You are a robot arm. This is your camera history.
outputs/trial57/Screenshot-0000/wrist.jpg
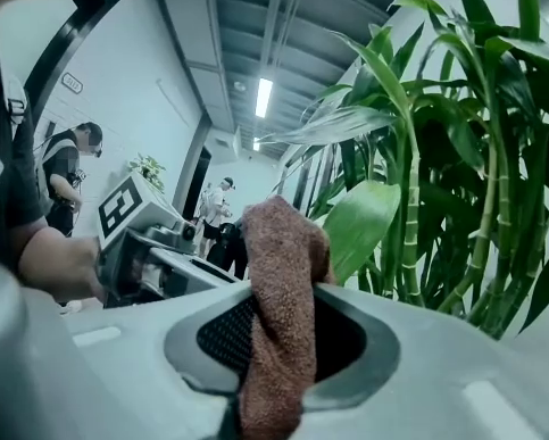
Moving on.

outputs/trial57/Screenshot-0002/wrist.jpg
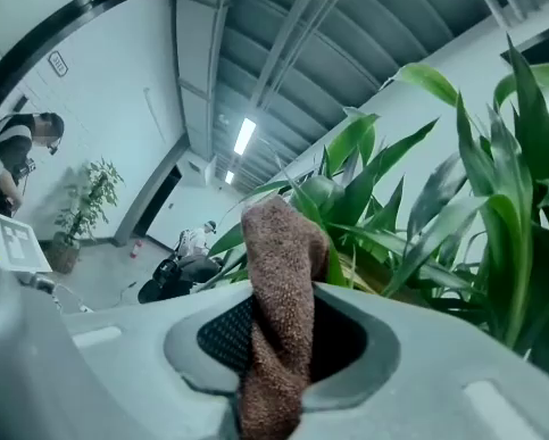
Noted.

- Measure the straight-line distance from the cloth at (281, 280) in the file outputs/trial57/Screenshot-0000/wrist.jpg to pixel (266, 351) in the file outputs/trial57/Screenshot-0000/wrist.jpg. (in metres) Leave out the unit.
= 0.04
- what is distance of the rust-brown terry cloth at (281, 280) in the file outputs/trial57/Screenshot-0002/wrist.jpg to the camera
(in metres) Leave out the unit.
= 0.08
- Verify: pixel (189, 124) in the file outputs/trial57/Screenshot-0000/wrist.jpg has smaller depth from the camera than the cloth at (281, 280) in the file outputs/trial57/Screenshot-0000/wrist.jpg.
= No.
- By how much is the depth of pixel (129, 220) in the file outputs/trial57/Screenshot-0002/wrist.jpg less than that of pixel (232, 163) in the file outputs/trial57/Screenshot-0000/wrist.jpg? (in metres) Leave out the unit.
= 1.19
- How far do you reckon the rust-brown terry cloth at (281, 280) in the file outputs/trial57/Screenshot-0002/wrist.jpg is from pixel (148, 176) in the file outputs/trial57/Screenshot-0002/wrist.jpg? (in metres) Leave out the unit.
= 4.49
